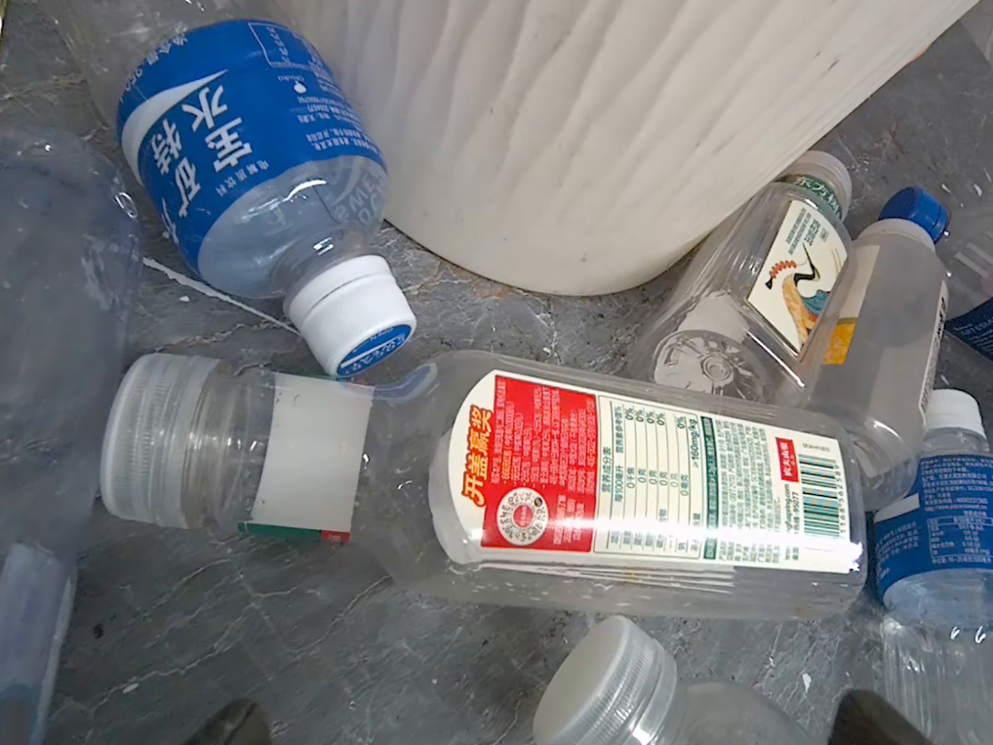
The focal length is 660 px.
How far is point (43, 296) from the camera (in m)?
0.147
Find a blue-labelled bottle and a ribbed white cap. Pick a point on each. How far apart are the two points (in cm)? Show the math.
Blue-labelled bottle: pixel (254, 158), depth ≈ 17.1 cm
Ribbed white cap: pixel (351, 312), depth ≈ 18.0 cm
Offset in the image plane ≈ 4.3 cm
Depth offset = 18.0 − 17.1 = 0.9 cm
Straight-line distance = √(offset in the image plane² + depth offset²) = √(4.3² + 0.9²) = 4.4 cm
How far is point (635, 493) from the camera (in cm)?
17.2
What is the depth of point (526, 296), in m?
0.270
